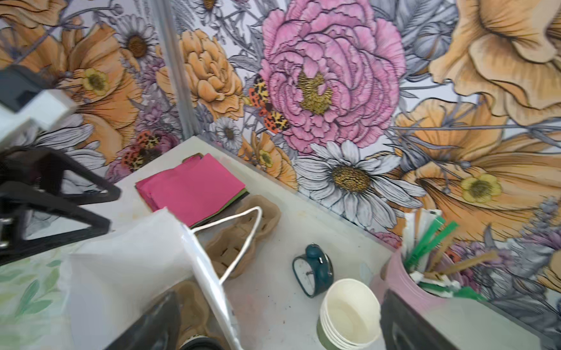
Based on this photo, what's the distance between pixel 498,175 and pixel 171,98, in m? about 0.896m
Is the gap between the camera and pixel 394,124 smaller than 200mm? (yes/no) no
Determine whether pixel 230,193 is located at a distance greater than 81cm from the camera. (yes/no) no
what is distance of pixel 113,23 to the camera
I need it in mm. about 550mm
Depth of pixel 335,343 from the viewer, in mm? about 328mm
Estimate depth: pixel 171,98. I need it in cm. about 76.3cm
